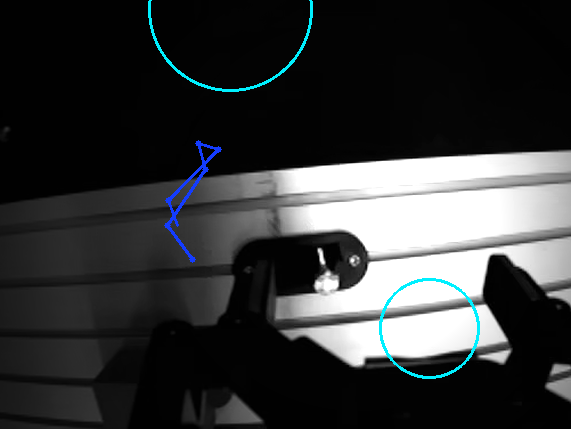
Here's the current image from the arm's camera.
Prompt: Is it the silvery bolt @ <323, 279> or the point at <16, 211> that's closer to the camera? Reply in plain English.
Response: Comparing the silvery bolt @ <323, 279> with the point at <16, 211>, the nearer to the camera is the silvery bolt @ <323, 279>.

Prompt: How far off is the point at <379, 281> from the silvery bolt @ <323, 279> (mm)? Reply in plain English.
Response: From the silvery bolt @ <323, 279> to the point at <379, 281> it is 73 mm.

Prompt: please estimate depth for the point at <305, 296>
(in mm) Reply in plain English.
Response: The depth of the point at <305, 296> is 346 mm.

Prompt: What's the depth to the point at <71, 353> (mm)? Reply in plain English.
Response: The point at <71, 353> sits 356 mm from the camera.

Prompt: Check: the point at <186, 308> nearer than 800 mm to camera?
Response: yes

